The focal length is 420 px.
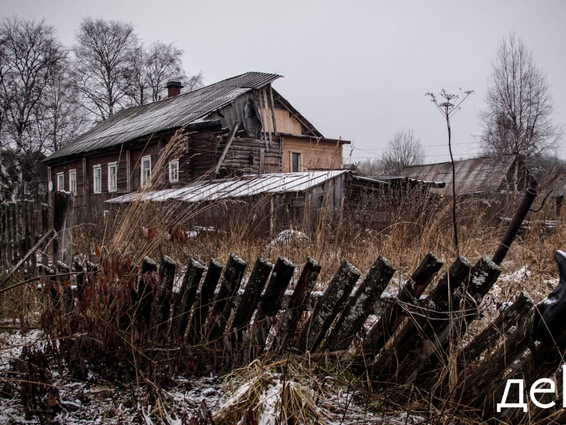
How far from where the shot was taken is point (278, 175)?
11007 mm

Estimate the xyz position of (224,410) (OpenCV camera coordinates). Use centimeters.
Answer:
(-23, 79, 172)

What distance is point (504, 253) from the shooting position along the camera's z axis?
2.17 meters

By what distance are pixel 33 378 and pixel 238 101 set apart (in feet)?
49.7

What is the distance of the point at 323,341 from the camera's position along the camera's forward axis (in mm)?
2040

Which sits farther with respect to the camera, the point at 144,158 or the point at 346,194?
the point at 144,158

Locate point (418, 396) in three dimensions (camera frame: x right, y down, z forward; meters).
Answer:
(0.57, 0.77, 1.74)

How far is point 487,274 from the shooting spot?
157 centimetres

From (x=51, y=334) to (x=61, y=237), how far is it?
1.68 meters

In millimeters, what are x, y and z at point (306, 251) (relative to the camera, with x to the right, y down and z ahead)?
(189, 303, 3325)

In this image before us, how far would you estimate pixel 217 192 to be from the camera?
5353 millimetres

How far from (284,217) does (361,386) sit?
373 centimetres

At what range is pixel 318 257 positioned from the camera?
3197 mm

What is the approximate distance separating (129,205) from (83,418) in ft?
3.95

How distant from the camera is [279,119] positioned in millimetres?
19751

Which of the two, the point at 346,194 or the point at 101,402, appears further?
the point at 346,194

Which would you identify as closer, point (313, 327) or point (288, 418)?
point (288, 418)

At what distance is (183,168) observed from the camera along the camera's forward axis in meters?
16.0

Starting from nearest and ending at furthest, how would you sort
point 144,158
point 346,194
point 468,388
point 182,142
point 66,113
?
point 468,388, point 182,142, point 346,194, point 144,158, point 66,113

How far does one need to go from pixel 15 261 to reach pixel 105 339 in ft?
8.05

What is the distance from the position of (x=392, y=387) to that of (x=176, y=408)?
93cm

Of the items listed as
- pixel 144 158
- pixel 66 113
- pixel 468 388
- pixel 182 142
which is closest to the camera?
pixel 468 388

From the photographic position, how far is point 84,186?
20.4 metres
